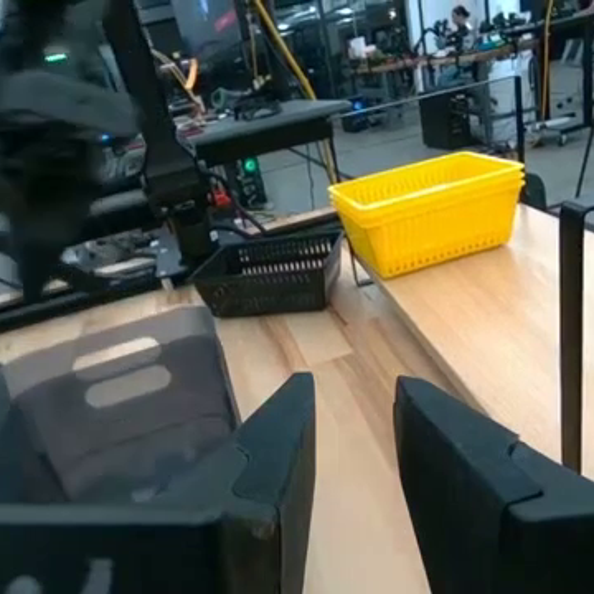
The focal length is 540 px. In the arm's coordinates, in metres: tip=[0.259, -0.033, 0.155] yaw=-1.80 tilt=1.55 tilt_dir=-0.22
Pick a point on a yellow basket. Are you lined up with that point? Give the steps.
Yellow basket: at (429, 205)
Going straight down, the gripper lands: below the image
Offset right in the image: about 0.084 m
Offset up in the image: about 0.375 m
Image right, in the arm's axes = (cos(yaw), sin(yaw)) = (cos(-1.80), sin(-1.80)) = (-0.227, -0.974)
Image up, in the arm's axes = (-sin(yaw), cos(yaw)) = (0.974, -0.227)
Move = offset right * image right + offset up * image up = 0.084 * (-0.227, -0.974) + 0.375 * (0.974, -0.227) = (0.346, -0.167) m
Goal = tip + move = (0.259, -0.033) + (0.346, -0.167) = (0.605, -0.200) m
Distance to move = sqrt(0.346^2 + (-0.167)^2) = 0.384 m
Lined up (within 0.02 m)? 0.384 >= 0.02, so no
